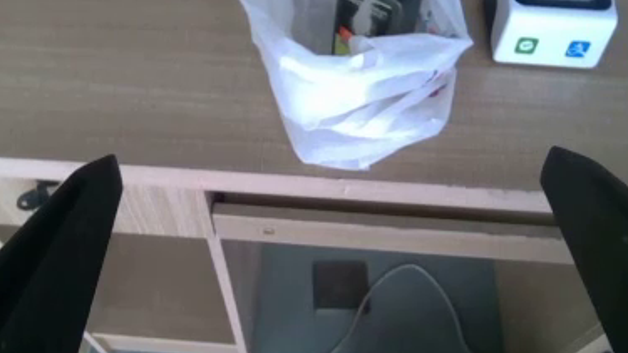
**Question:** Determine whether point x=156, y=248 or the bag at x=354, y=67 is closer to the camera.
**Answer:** the bag at x=354, y=67

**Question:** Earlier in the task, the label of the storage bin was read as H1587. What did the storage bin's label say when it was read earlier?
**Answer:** It said H1587.

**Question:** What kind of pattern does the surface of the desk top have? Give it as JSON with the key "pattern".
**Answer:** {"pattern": "wood grain"}

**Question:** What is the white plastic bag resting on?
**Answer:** The white plastic bag is resting on the brown desk top.

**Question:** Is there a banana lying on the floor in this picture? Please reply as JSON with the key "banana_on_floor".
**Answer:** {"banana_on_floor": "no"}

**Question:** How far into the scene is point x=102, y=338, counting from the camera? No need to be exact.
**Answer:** roughly 0.98 m

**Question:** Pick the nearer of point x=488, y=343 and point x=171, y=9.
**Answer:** point x=171, y=9

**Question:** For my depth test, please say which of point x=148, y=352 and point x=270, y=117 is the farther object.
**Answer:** point x=148, y=352

